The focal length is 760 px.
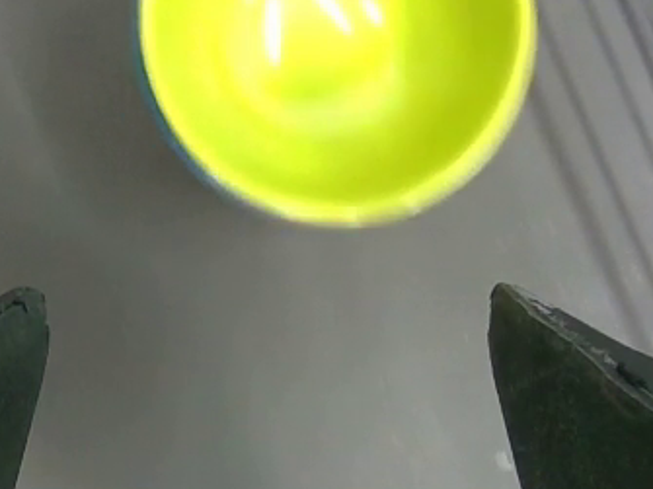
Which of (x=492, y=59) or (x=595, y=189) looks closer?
(x=492, y=59)

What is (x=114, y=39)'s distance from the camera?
0.995 ft

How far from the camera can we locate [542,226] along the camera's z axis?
12.47 inches

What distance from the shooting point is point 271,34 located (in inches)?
10.12

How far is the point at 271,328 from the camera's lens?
306mm

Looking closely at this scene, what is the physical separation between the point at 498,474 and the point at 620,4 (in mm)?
199

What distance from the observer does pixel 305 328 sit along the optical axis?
30.7cm

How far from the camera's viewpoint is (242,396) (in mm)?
304

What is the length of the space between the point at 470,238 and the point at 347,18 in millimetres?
106

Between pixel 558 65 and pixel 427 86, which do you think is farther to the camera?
pixel 558 65

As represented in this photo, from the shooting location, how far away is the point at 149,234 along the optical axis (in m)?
0.303

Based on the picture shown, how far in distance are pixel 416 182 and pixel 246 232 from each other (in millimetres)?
99

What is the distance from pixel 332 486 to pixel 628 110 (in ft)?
0.638

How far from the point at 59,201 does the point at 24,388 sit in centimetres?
18.1

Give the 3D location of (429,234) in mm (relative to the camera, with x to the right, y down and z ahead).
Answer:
(41, -4, 313)

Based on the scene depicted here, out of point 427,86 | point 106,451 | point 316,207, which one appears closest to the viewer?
point 316,207

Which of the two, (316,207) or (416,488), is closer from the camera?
(316,207)

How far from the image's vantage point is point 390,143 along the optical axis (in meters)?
0.248

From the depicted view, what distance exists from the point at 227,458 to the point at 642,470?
0.231 m

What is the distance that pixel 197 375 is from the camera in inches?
11.92

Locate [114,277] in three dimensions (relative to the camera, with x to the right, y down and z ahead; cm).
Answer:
(-8.6, 1.3, 30.1)

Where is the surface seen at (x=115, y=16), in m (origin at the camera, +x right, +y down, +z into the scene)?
(-0.087, -0.094, 0.304)

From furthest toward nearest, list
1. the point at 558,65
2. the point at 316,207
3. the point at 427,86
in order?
the point at 558,65
the point at 427,86
the point at 316,207
